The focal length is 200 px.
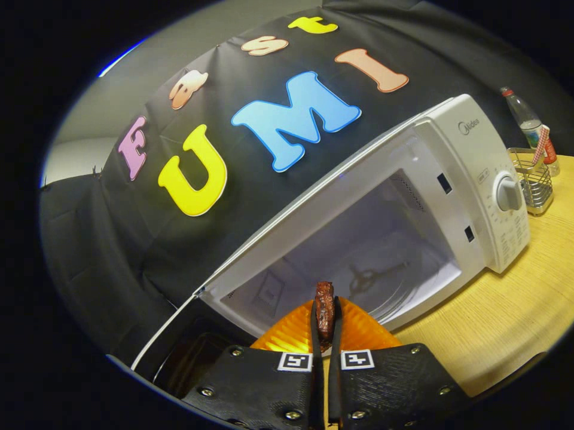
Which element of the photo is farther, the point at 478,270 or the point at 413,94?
the point at 413,94

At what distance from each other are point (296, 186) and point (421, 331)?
51.4 centimetres

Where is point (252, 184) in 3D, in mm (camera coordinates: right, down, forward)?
(-110, -107, 602)

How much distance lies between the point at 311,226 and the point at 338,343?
98mm

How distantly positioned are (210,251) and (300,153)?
0.485 meters

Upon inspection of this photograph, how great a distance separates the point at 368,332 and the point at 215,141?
2.317 feet

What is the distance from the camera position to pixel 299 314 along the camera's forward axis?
109 millimetres

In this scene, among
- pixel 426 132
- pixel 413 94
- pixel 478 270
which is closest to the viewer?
pixel 426 132

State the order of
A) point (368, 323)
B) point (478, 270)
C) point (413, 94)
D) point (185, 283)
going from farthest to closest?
1. point (185, 283)
2. point (413, 94)
3. point (478, 270)
4. point (368, 323)

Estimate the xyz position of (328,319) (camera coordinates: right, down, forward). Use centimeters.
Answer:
(2.1, 6.9, 9.6)

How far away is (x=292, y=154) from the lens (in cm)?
56.4

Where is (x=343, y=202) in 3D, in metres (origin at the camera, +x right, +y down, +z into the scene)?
(0.041, -0.011, 0.139)

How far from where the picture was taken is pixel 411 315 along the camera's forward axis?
0.588ft

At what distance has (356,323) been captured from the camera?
90mm

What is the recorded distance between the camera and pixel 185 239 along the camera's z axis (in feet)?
2.200

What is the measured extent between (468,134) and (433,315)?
24.5 cm

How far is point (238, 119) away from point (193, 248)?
0.540 meters

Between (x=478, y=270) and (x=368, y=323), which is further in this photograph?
(x=478, y=270)

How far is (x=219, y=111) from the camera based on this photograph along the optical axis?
59.0 centimetres

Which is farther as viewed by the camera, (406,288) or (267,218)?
(267,218)

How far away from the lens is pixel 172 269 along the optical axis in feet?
2.268

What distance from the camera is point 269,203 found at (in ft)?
1.972

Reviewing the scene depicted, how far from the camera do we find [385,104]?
1.537ft
